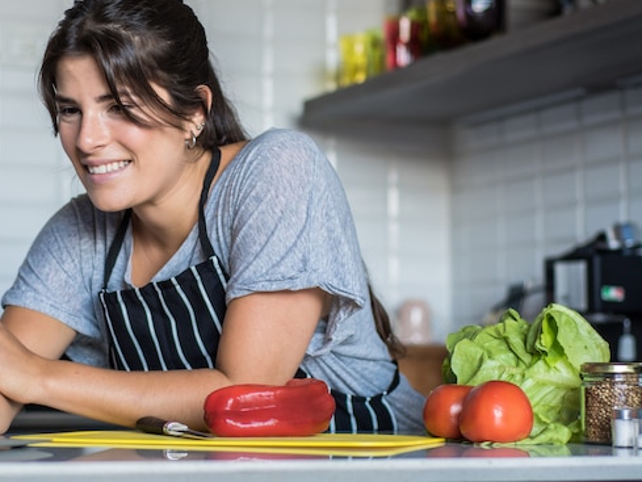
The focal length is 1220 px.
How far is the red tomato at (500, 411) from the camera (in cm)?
124.1
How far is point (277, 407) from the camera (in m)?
1.24
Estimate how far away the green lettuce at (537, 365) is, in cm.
136.1
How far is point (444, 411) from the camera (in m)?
1.30
